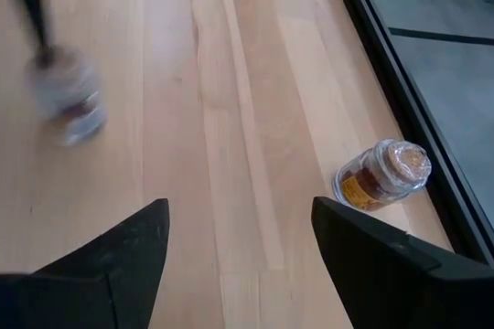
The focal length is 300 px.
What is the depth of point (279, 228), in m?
0.215
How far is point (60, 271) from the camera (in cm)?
5.9
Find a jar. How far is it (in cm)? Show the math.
Location: (387, 173)
Endpoints: (367, 150), (395, 201)
Size in the image = sqrt((395 - 367)^2 + (201 - 150)^2) = 58 px
True size: about 4.0 cm
Distance from the camera = focal length * true size / size in the image = 300 * 4.0 / 58 = 20.7 cm
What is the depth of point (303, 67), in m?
0.299
